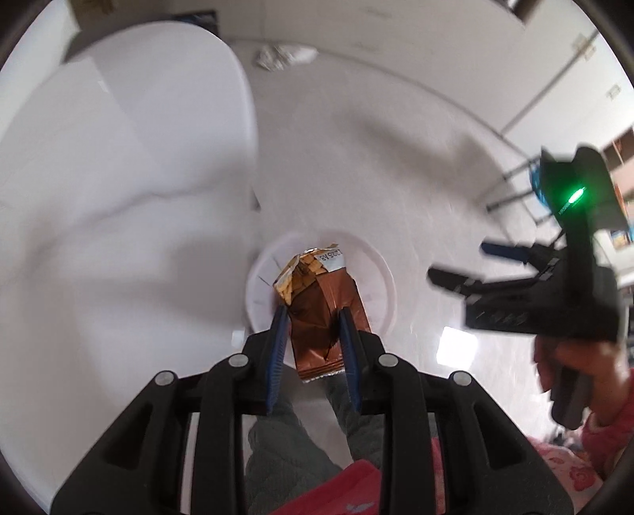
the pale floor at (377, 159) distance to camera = 1.096 meters
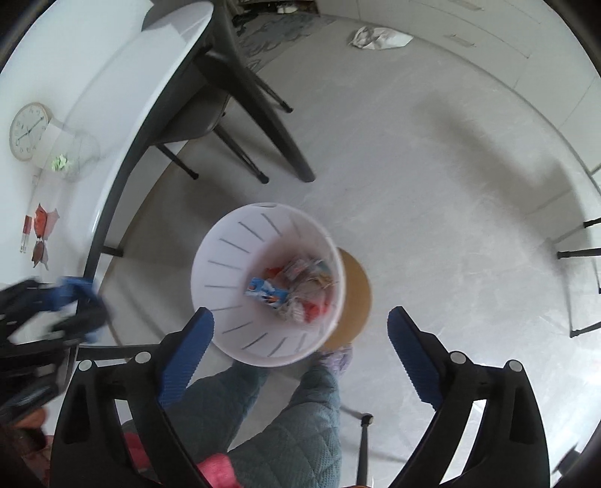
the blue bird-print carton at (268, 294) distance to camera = 0.491 meters
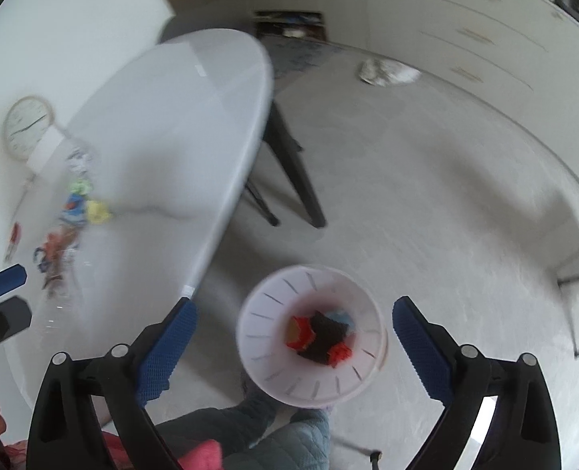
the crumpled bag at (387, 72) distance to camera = 1.224 meters
